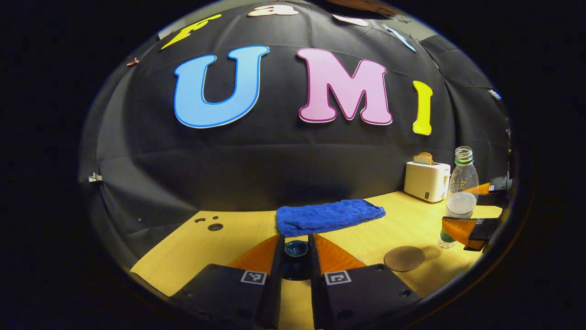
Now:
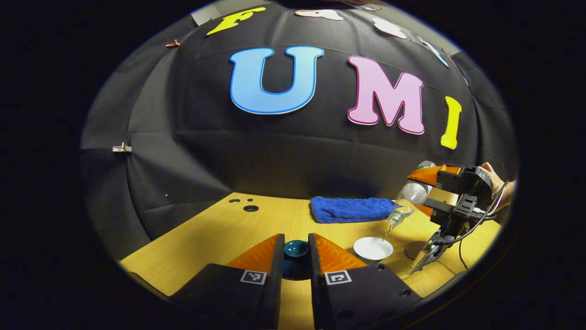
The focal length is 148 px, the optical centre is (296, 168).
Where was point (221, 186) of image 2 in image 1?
[186, 206]
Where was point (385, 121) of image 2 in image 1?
[345, 115]
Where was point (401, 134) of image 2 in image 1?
[365, 127]
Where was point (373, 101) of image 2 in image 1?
[328, 95]
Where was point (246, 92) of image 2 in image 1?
[189, 106]
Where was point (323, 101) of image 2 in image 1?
[272, 104]
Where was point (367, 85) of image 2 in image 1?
[319, 77]
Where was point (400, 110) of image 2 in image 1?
[361, 100]
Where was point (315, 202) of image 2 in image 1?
[280, 214]
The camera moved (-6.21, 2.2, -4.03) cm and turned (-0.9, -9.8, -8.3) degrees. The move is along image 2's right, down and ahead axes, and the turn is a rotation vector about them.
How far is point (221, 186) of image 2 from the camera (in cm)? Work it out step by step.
Same point in image 1: (186, 206)
Lens distortion: too large to triangulate
Estimated depth ≈ 58.7 cm
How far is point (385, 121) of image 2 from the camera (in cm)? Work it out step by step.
Same point in image 1: (345, 115)
Lens distortion: too large to triangulate
Estimated depth ≈ 41.5 cm
